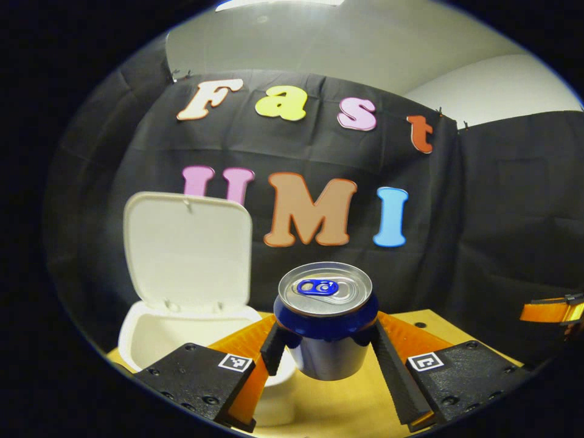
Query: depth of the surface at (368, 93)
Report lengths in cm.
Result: 73.3 centimeters
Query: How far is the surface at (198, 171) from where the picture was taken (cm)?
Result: 66.0 centimeters
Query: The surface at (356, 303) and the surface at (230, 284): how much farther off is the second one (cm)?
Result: 16.5 centimeters
